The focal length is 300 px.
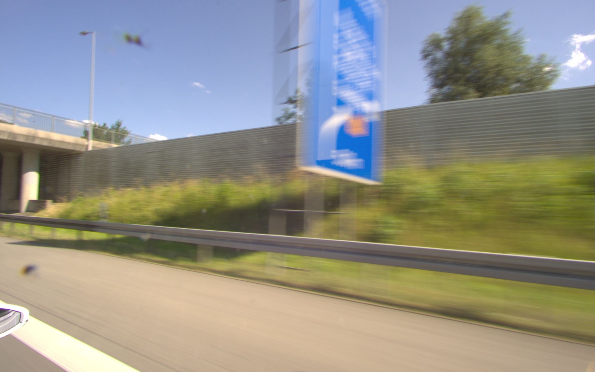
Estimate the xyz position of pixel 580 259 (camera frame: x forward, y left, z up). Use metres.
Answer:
(6.15, -5.71, -1.31)

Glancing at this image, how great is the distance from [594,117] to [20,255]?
53.5 feet

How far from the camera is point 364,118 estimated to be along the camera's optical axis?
30.6 ft

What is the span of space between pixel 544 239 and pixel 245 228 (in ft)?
27.8

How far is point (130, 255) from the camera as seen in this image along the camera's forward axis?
783cm

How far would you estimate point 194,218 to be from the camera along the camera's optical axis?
12.8m

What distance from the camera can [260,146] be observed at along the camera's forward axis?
14837 millimetres

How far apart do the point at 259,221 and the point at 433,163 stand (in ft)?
21.6

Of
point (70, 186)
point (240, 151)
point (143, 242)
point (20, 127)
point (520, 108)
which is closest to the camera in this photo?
point (520, 108)

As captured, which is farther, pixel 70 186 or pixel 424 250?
pixel 70 186

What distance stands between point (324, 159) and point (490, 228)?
4.47 m

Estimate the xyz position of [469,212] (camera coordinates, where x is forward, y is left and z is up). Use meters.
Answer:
(7.95, -4.49, -0.52)

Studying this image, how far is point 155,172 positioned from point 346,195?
13355 millimetres

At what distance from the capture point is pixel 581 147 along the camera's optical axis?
915 centimetres

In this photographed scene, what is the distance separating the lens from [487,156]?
10186mm

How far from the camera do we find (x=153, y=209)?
1422 cm

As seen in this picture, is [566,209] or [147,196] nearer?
[566,209]

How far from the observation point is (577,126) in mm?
9243

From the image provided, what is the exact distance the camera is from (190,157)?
17197mm

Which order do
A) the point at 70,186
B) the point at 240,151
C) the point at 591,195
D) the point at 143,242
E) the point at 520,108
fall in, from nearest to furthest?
the point at 591,195, the point at 520,108, the point at 143,242, the point at 240,151, the point at 70,186

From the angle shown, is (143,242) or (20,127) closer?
(143,242)

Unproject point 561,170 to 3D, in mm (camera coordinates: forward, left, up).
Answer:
(8303, -7198, 553)

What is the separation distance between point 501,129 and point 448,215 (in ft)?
13.8
